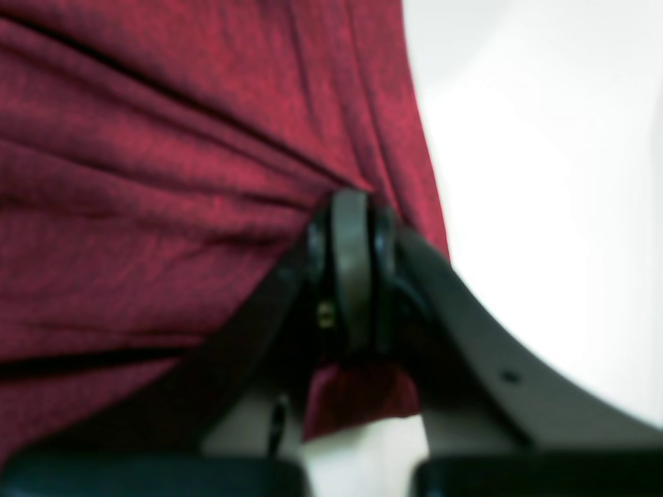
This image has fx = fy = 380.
Guess how far the spot at x=564, y=217 is from the lens. Measure in cm.
11
Could you check if the spot at x=580, y=92 is closer to the camera than 9 cm? (Y/N)
N
Give the depth of the spot at x=190, y=114 relative to the camera. Measure in cm.
10
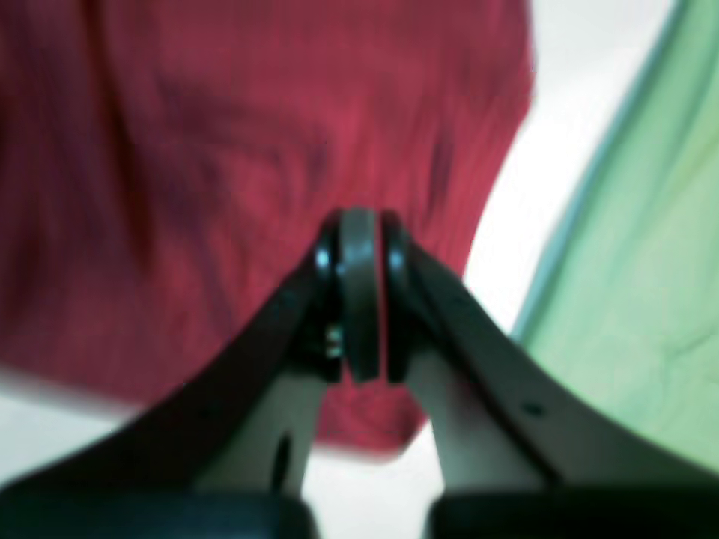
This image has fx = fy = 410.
Guess how far the spot at x=595, y=210 is from the lens. Measure in cm.
25
Could you check if the spot at x=649, y=423 is closer to the camera than 10 cm? (Y/N)
N
Give the depth of the spot at x=66, y=308 relative to the camera. Measure in cm.
17
